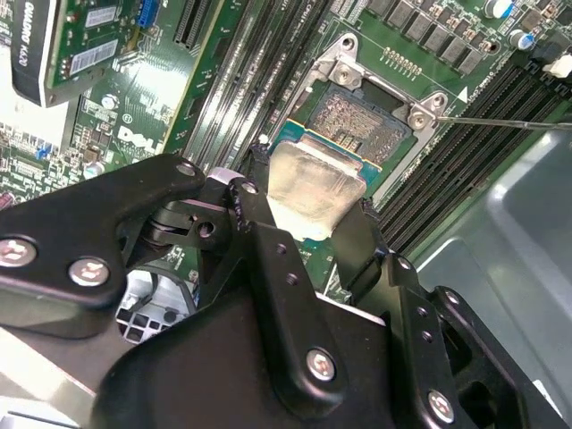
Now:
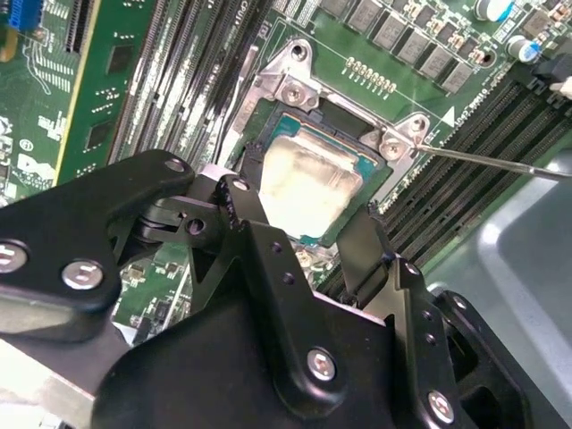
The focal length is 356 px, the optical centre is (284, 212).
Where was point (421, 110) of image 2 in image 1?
[441, 89]
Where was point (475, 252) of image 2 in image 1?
[485, 209]
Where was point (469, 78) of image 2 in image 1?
[479, 63]
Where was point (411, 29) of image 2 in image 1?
[435, 25]
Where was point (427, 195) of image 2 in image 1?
[444, 160]
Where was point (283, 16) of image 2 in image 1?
[337, 16]
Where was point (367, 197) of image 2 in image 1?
[395, 163]
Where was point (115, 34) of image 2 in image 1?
[222, 28]
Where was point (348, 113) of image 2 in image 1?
[383, 92]
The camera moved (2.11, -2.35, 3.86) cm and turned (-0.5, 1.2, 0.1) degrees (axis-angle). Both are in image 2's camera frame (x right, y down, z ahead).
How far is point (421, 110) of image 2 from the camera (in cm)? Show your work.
Match in image 1: (441, 89)
Lens distortion: small
Corrected for the turn = (441, 89) rotated by (0.5, -1.2, -0.1) degrees = (432, 86)
Parallax in y = 86 - 110 = -24 px
Pixels from centre = 86 - 212 = -126 px
Depth = (focal length * move down - pixels from centre * move ahead) / parallax = (356 * (-2.35) - (-126) * 3.86) / (-24) = (-836.6 - (-486.36)) / (-24) = -350.24 / (-24) = 14.6 cm
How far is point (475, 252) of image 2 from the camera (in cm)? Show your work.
Match in image 1: (485, 209)
Lens distortion: small
Corrected for the turn = (485, 209) rotated by (0.5, -1.2, -0.1) degrees = (475, 206)
Parallax in y = 206 - 252 = -46 px
Pixels from centre = 206 - 212 = -6 px
Depth = (focal length * move down - pixels from centre * move ahead) / parallax = (356 * (-2.35) - (-6) * 3.86) / (-46) = (-836.6 - (-23.16)) / (-46) = -813.44 / (-46) = 17.7 cm
